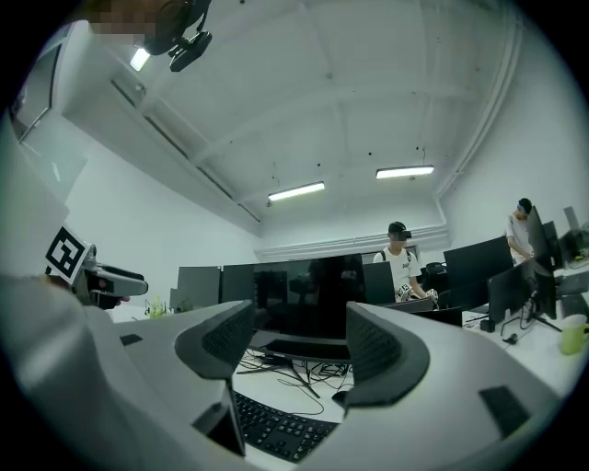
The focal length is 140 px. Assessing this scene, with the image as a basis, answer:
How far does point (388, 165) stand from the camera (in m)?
2.455

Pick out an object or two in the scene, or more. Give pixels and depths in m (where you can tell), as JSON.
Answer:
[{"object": "keyboard", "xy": [276, 427]}, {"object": "person", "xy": [398, 262], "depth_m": 1.204}]

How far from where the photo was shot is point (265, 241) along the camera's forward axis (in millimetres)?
4507

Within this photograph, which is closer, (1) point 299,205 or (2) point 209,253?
(2) point 209,253

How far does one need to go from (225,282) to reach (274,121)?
2363mm

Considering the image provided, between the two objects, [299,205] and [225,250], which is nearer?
[225,250]

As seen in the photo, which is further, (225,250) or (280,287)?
(225,250)

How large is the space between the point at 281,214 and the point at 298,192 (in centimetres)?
186.1

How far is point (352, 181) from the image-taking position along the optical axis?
123.33 inches

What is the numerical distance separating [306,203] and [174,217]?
3.255m

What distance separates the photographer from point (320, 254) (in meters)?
3.801

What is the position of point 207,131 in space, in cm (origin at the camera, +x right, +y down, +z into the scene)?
(-161.2, -190.5, 195.1)

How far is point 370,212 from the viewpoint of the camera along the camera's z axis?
3437 millimetres

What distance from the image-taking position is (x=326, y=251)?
12.237 feet

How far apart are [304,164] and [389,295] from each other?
288.2 centimetres

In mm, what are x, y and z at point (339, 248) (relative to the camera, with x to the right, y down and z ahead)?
(1157, 374, 3581)

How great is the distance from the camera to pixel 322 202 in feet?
12.903

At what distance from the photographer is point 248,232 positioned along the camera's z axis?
406.6 centimetres
